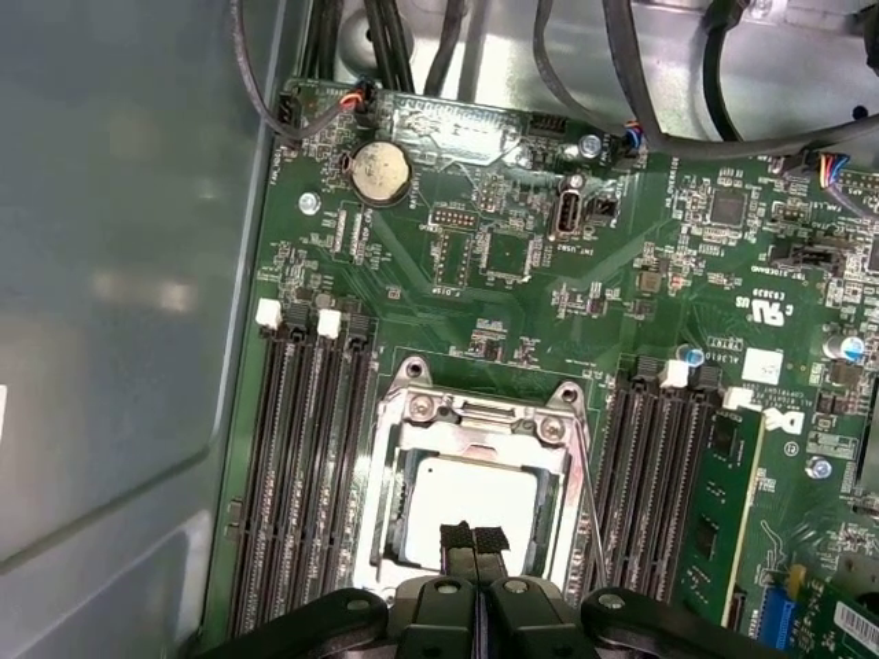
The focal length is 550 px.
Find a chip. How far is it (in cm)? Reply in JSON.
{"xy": [728, 209], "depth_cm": 19.0}
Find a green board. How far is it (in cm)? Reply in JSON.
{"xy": [456, 271], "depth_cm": 19.3}
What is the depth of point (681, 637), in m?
0.090
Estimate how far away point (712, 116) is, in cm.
19.5
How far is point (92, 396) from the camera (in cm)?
12.0
